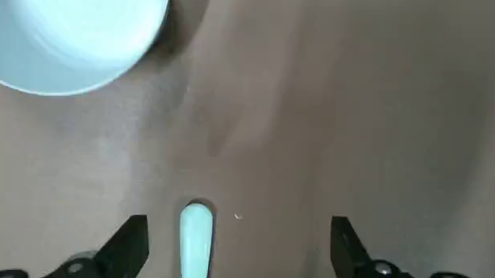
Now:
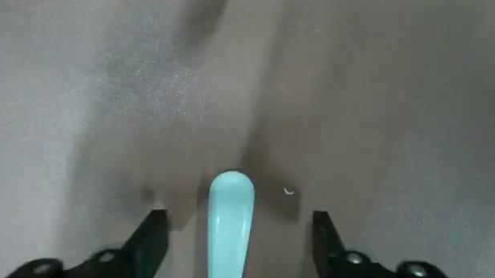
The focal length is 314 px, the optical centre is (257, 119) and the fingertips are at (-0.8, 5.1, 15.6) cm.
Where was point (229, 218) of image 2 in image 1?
[195, 239]
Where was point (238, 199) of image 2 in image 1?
[200, 225]
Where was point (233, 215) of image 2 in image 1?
[197, 236]
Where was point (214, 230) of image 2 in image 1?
[184, 248]
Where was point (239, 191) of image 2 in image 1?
[201, 219]
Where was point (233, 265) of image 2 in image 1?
out of view
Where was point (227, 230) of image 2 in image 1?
[194, 246]
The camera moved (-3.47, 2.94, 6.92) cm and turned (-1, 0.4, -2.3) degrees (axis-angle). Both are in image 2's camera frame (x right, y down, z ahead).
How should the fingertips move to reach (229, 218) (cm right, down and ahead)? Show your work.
Match in image 1: (195, 239)
Lens distortion: small
Corrected for the turn = (195, 239) rotated by (1, -0.4, 2.3) degrees = (188, 230)
Shift in x = 188 - 229 = -41 px
Pixels from centre = 188 - 257 = -69 px
Depth = (focal length * move right - pixels from centre * move ahead) / shift = (314 * (-3.47) - (-69) * 6.92) / (-41) = (-1089.58 - (-477.48)) / (-41) = -612.1 / (-41) = 14.9 cm
Right of the camera = (x - centre x) * depth / focal length = (229 - 257) * 14.9 / 314 = -1.3 cm
Down from the camera = (y - centre y) * depth / focal length = (218 - 119) * 14.9 / 314 = 4.7 cm
From the fingertips = (right, down, depth) - fingertips = (-1.3, 4.7, 14.9) - (-0.8, 5.1, 15.6) = (-0.5, -0.4, -0.7) cm
Is that point where the fingertips would close? yes
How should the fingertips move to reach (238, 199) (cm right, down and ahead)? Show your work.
Match in image 1: (200, 225)
Lens distortion: small
Corrected for the turn = (200, 225) rotated by (1, -0.4, 2.3) degrees = (194, 217)
Shift in x = 194 - 238 = -44 px
Pixels from centre = 194 - 257 = -63 px
Depth = (focal length * move right - pixels from centre * move ahead) / shift = (314 * (-3.47) - (-63) * 6.92) / (-44) = (-1089.58 - (-435.96)) / (-44) = -653.62 / (-44) = 14.9 cm
Right of the camera = (x - centre x) * depth / focal length = (238 - 257) * 14.9 / 314 = -0.9 cm
Down from the camera = (y - centre y) * depth / focal length = (199 - 119) * 14.9 / 314 = 3.8 cm
From the fingertips = (right, down, depth) - fingertips = (-0.9, 3.8, 14.9) - (-0.8, 5.1, 15.6) = (-0.1, -1.3, -0.7) cm
Is that point where the fingertips would close? maybe
